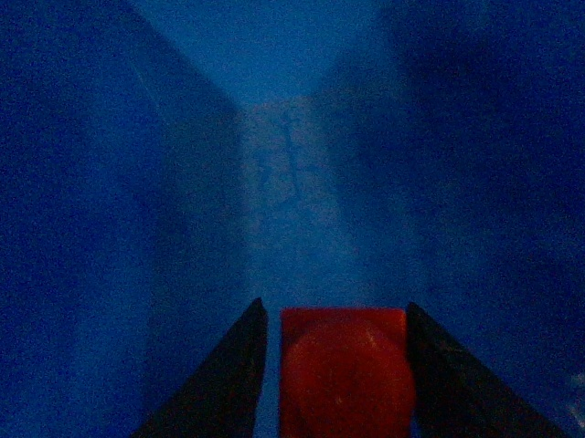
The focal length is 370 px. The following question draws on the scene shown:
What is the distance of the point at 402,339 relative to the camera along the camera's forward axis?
3.38 inches

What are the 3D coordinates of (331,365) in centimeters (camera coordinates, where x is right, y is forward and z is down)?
(0.7, 7.7, 2.9)

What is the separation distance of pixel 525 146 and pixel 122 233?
31.6 centimetres

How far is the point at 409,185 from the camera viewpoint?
29.0 centimetres

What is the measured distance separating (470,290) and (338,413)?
20.0 cm

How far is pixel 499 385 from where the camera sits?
0.229 ft

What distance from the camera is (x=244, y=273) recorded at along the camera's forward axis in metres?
0.27

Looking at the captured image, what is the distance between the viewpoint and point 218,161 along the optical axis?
1.070ft

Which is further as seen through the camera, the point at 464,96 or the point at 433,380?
the point at 464,96

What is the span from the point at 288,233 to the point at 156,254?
10.5cm

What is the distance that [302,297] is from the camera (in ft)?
0.83

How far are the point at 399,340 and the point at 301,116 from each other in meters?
0.29

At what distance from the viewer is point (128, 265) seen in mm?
256

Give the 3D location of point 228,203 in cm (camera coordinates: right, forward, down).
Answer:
(-5.7, 30.3, -2.0)

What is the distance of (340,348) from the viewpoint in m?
0.08

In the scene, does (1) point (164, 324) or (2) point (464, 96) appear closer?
(1) point (164, 324)
